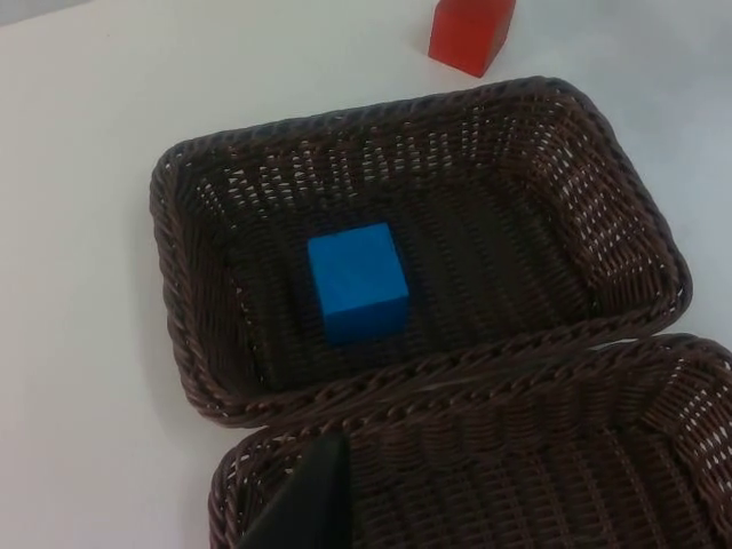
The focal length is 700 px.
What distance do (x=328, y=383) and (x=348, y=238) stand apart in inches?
3.53

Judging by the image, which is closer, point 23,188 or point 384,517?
point 384,517

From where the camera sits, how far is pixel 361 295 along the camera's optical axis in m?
0.391

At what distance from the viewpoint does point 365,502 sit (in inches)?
15.39

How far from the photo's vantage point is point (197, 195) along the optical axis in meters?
0.438

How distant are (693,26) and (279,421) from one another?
503mm

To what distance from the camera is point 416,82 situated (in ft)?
1.842

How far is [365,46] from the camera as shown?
578 millimetres

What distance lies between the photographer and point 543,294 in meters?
0.459

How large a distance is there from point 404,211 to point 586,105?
13.8 centimetres

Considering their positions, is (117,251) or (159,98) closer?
(117,251)

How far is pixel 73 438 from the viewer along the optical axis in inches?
16.08

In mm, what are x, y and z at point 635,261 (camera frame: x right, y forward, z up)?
(161, 431, 16)

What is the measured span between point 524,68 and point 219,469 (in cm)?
40.4

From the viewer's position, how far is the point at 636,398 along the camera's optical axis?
40.6 centimetres

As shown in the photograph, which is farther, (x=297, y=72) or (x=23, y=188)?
(x=297, y=72)

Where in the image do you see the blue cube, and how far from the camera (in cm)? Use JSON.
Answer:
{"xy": [357, 283], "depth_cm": 39.4}

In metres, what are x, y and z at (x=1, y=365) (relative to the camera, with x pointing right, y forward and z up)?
(-0.223, 0.429, -0.047)
